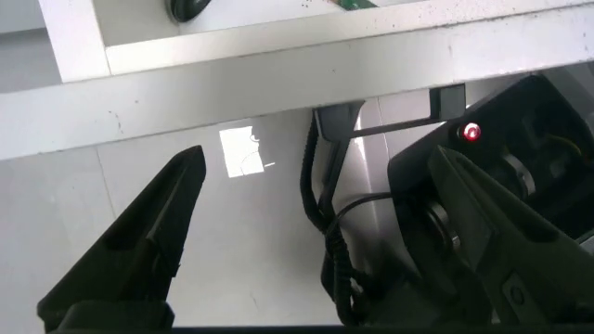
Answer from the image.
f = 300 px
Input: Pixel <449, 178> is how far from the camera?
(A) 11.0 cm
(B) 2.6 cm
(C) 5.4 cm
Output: A
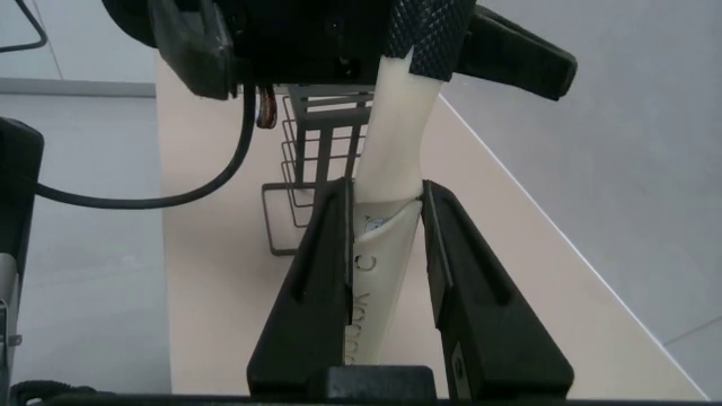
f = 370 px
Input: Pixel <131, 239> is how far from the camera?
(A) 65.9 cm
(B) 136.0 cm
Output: B
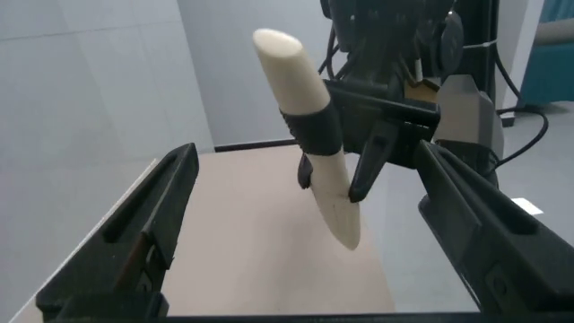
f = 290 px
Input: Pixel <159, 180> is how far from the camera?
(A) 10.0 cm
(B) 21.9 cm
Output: A
